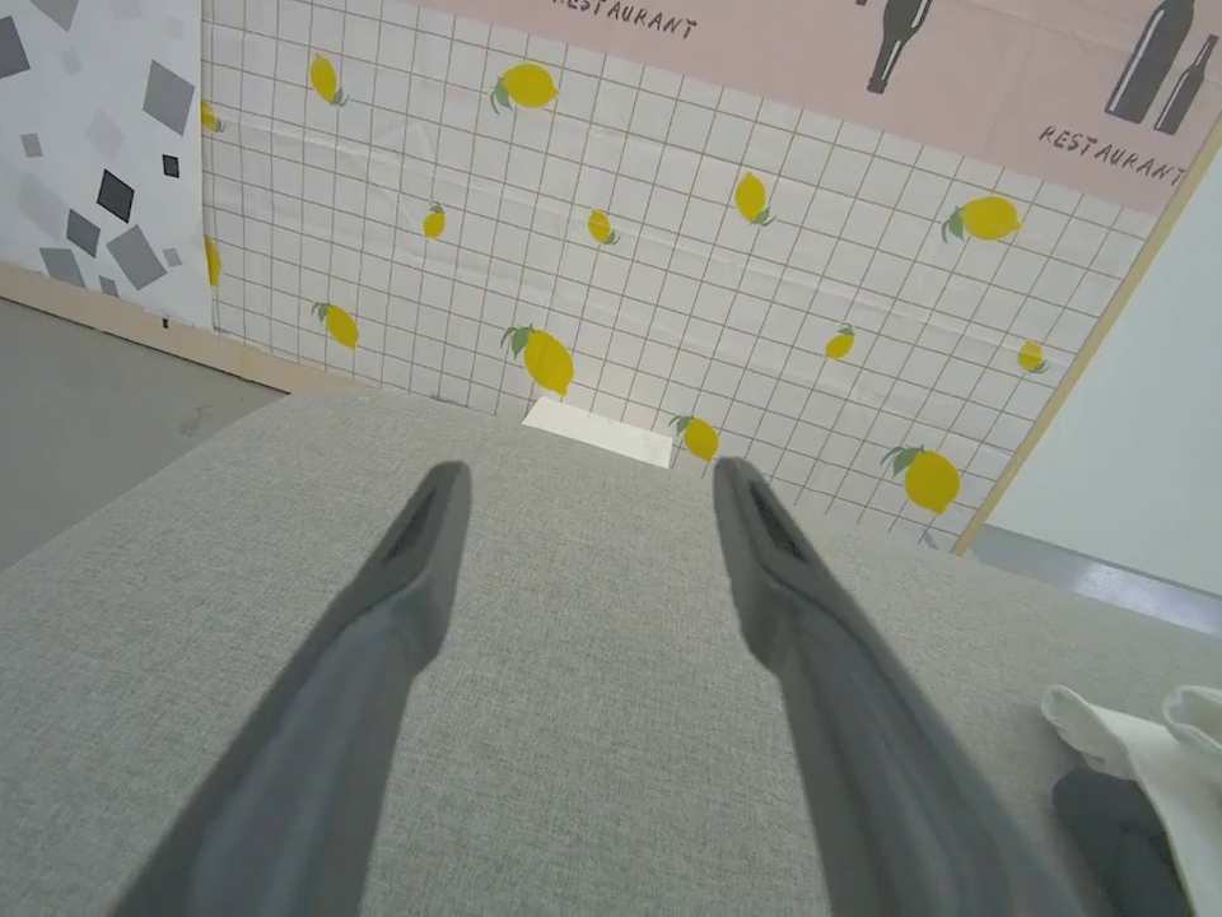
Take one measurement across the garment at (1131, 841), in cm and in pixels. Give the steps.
True size: about 3.1 cm
Edges: (1089, 866), (1161, 824)
Apparent size = sqrt((1161 - 1089)^2 + (866 - 824)^2) = 83 px
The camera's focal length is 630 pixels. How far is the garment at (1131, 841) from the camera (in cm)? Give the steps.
Depth = focal length * true size / apparent size = 630 * 3.1 / 83 = 23.5 cm
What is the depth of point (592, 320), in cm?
92.3
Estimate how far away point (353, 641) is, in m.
0.077
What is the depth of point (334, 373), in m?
1.058
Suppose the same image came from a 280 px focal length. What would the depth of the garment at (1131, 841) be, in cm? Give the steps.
Depth = focal length * true size / apparent size = 280 * 3.1 / 83 = 10.5 cm
